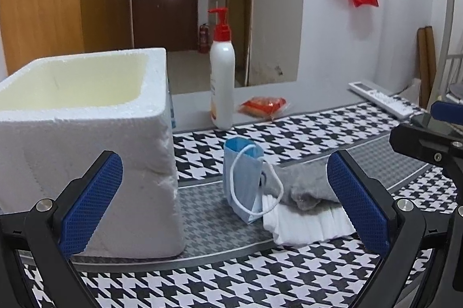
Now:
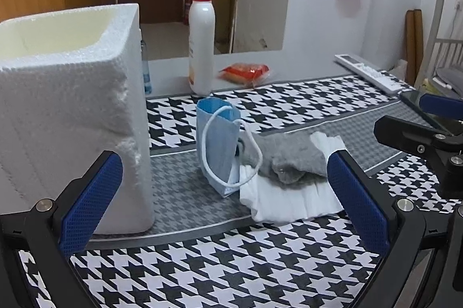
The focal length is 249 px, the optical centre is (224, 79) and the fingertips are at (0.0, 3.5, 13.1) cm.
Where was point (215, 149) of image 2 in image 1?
[241, 182]
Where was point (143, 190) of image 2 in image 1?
[178, 220]
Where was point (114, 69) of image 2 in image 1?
[160, 123]
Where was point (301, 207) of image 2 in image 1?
[317, 231]
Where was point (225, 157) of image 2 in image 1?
[249, 188]
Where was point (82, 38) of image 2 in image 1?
[123, 89]
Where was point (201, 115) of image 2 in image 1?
[228, 153]
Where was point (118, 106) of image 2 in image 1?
[162, 152]
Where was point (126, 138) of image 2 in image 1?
[167, 177]
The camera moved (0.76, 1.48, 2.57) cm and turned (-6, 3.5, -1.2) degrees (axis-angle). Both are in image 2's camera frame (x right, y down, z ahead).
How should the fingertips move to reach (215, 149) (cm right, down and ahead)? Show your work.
In image 1: (241, 182)
Lens distortion: small
With the camera's turn undone = (241, 182) rotated by (6, -3.5, 1.2) degrees = (224, 153)
Disparity in x = 224 - 215 = 9 px, too small to triangulate
Estimated depth: about 20.9 cm
Right of the camera = (x - centre x) * depth / focal length = (215 - 224) * 20.9 / 249 = -0.8 cm
Down from the camera = (y - centre y) * depth / focal length = (149 - 79) * 20.9 / 249 = 5.9 cm
Offset = (right, down, depth) - fingertips = (-0.8, 5.9, 20.9) - (0.0, 3.5, 13.1) = (-0.8, 2.4, 7.8) cm
Between the fingers? no
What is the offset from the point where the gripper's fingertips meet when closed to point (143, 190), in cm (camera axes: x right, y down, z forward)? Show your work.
In image 1: (178, 220)
Lens distortion: too large to triangulate
Estimated depth: about 15.8 cm
Right of the camera: about -5.7 cm
Down from the camera: about 7.9 cm
Offset = (right, down, depth) - fingertips = (-5.7, 7.9, 15.8) - (0.0, 3.5, 13.1) = (-5.7, 4.4, 2.7) cm
Between the fingers? no
